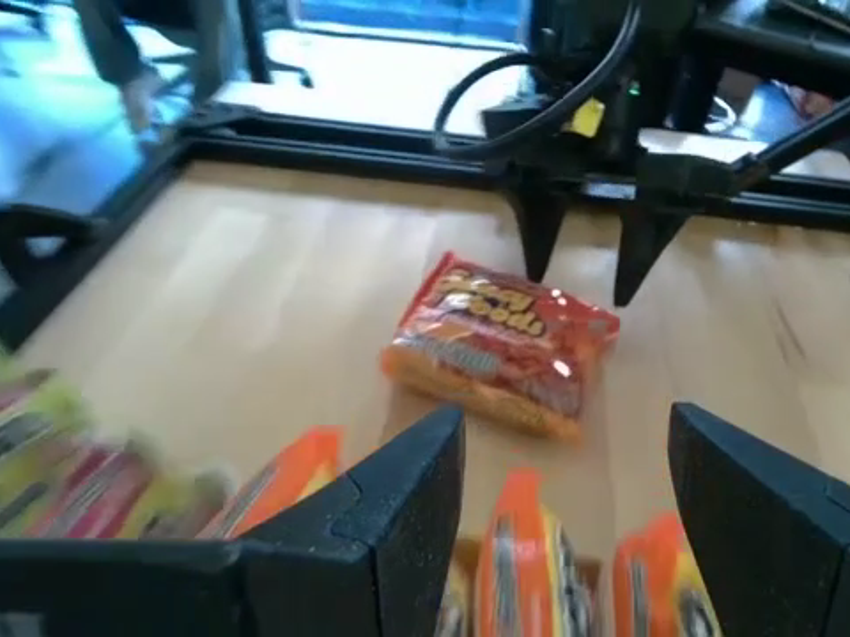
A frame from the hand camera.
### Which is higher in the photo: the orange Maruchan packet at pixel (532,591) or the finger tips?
the finger tips

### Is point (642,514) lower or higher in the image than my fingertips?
lower

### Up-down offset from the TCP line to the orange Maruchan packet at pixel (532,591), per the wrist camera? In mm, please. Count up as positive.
-92

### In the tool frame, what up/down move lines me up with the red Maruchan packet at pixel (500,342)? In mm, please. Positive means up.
-79

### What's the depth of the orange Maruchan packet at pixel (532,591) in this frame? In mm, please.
188

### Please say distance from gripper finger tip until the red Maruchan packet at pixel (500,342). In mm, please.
253

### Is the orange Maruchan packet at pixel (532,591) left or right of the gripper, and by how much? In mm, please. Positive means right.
-4

